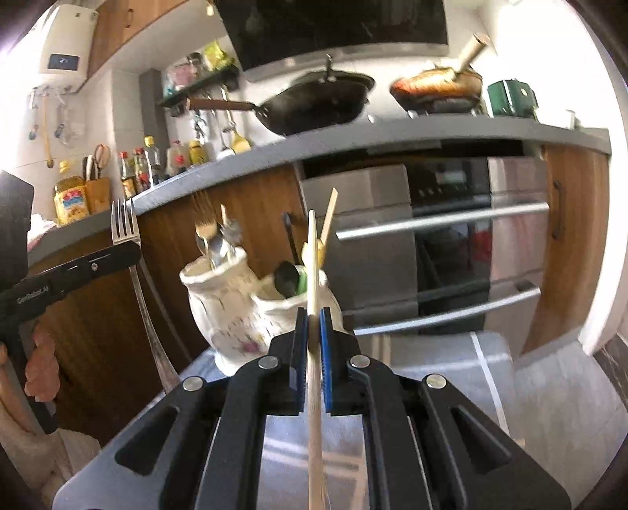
**Question:** i need the depth for the counter at (353, 141)
**Answer:** 37.4 centimeters

**Question:** i need the depth for the silver fork at (125, 223)
**Answer:** 15.4 centimeters

**Question:** i need the depth for the black wok at (314, 101)
**Answer:** 52.5 centimeters

**Question:** i need the depth for the point at (169, 266)
**Answer:** 55.1 centimeters

**Question:** i need the depth for the point at (384, 156)
**Answer:** 50.2 centimeters

